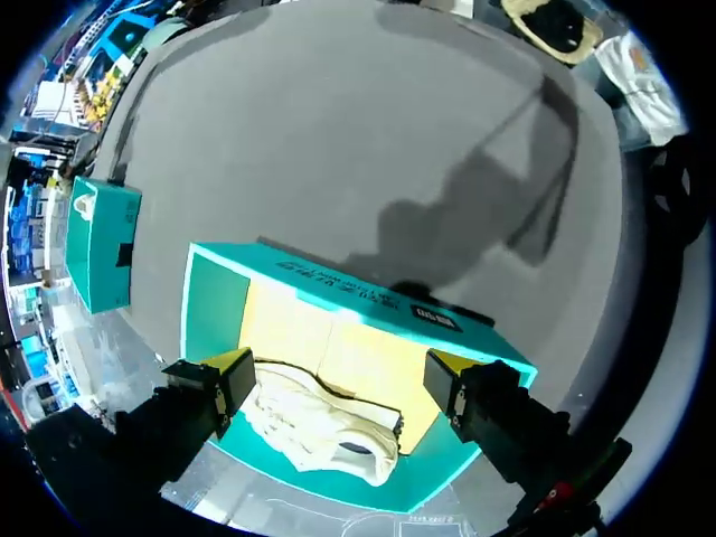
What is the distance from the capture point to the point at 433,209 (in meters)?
0.299

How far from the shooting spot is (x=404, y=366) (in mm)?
319

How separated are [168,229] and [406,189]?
0.458 m

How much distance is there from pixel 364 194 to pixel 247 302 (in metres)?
0.242

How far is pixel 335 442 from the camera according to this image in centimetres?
24.2

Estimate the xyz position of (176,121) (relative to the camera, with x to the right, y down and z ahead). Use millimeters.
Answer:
(-412, -345, 360)

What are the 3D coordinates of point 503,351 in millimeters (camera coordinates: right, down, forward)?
(152, 83, 189)

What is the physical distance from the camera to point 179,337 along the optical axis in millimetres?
394

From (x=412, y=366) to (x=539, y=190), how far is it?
33.8 cm

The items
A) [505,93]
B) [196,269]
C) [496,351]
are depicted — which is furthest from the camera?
[505,93]

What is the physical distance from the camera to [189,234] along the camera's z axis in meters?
0.366

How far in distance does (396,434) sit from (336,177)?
1.318 feet

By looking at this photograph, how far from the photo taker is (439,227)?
30.0 cm

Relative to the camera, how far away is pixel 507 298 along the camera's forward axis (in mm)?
291

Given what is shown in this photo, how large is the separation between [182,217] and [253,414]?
37.1cm

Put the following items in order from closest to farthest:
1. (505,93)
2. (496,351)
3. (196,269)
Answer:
(496,351) < (196,269) < (505,93)

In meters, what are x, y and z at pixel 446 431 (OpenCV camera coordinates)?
(0.143, 0.244, 0.270)

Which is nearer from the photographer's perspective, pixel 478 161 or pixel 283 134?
pixel 478 161

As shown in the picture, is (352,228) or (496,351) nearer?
(496,351)

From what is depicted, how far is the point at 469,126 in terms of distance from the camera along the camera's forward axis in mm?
277

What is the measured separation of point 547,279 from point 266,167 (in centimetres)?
47.6

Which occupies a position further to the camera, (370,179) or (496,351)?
(370,179)

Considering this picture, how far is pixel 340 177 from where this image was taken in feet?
1.035
